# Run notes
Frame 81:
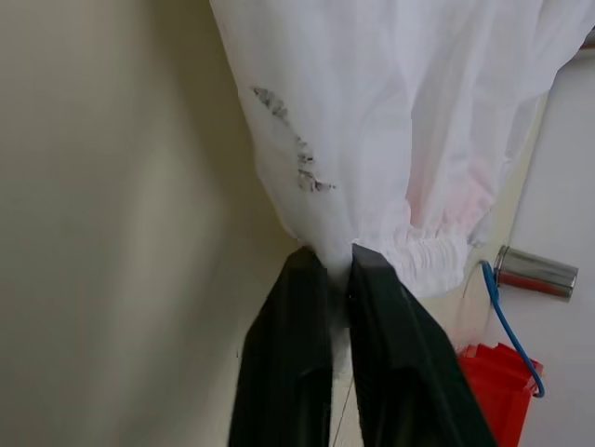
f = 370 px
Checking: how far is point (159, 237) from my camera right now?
about 3.0 inches
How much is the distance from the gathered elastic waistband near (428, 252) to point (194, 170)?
about 3.8 inches
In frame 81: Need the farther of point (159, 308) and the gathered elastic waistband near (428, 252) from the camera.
the gathered elastic waistband near (428, 252)
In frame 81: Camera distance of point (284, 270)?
about 2.8 inches
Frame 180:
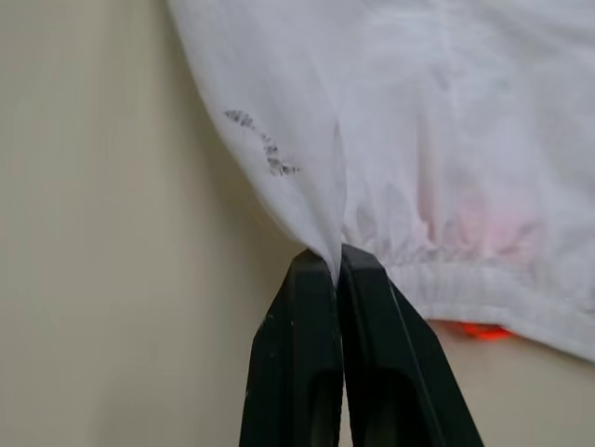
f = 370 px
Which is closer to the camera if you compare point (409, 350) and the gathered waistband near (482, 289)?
point (409, 350)
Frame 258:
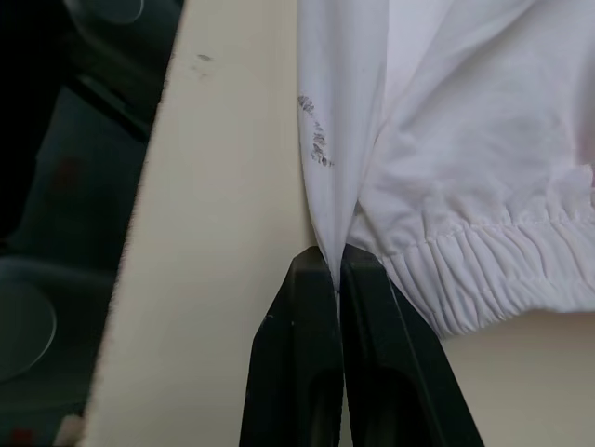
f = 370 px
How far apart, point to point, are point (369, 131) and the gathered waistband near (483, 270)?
about 1.7 inches
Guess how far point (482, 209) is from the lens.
about 3.6 inches
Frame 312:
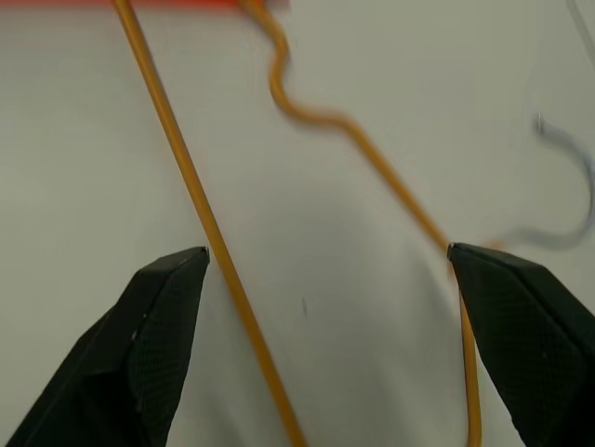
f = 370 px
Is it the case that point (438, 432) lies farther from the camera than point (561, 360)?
yep
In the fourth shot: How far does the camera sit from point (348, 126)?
about 5.2 inches
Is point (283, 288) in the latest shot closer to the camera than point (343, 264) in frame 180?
nope
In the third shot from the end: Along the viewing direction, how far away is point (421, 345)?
about 2.5 inches
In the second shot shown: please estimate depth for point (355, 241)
about 4.4 inches
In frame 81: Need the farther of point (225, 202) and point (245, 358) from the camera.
point (225, 202)
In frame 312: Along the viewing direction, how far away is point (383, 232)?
about 5.2 inches
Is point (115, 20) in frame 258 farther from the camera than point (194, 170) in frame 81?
yep
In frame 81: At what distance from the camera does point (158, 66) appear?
about 2.7 inches
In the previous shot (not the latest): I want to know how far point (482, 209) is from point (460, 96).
about 1.3 inches
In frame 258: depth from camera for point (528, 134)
about 3.9 inches
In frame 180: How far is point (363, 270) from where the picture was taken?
about 2.9 inches
